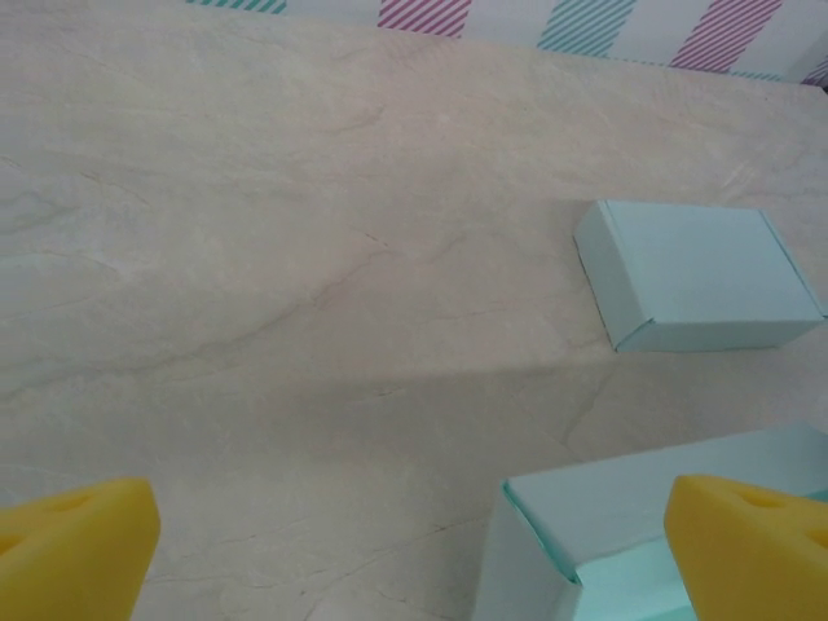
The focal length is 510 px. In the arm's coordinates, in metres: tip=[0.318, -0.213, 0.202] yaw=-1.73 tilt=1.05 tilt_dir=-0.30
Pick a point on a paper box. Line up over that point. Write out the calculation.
Paper box: at (622, 503)
Spot straight below the gripper: (316, 587)
Gap right in the image ≈ 0.090 m
Gap up in the image ≈ 0.016 m
Image right, in the arm's axes = (cos(yaw), sin(yaw)) = (cos(-1.73), sin(-1.73)) = (-0.159, -0.987)
Image up, in the arm's axes = (-sin(yaw), cos(yaw)) = (0.987, -0.159)
Move = gap right × image right + gap up × image up = 0.090 × (-0.159, -0.987) + 0.016 × (0.987, -0.159) = (0.001, -0.091) m
Target = tip + move = (0.318, -0.213) + (0.001, -0.091) = (0.319, -0.304) m
Length of the move = √(0.001² + (-0.091)²) = 0.091 m
Lined up before moving (within 0.02 m)? 0.091 ≥ 0.02, so no
